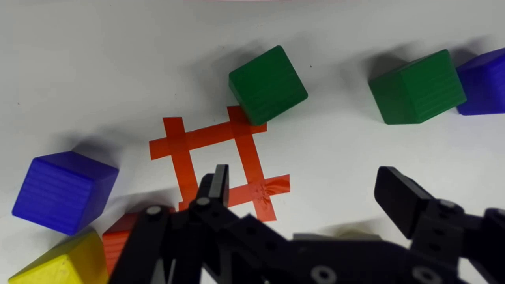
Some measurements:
| object width the green cube at (267, 88) | 5.3 centimeters |
| line length the blue cube at (67, 185) to the yellow cube at (71, 264) | 6.4 centimeters |
